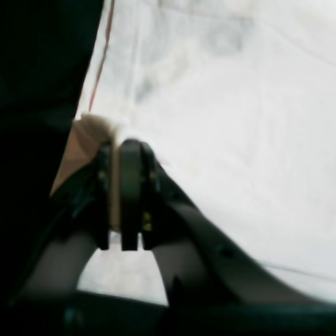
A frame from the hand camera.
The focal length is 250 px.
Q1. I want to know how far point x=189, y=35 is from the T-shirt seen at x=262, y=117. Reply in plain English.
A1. 9.3 centimeters

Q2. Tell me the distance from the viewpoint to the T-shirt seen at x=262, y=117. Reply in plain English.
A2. Around 23.4 centimeters.

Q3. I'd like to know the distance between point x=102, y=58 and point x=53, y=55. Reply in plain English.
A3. Roughly 3.6 centimeters in a straight line.

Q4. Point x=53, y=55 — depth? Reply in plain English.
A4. Approximately 17.4 centimeters.

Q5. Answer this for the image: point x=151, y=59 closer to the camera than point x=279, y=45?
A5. Yes

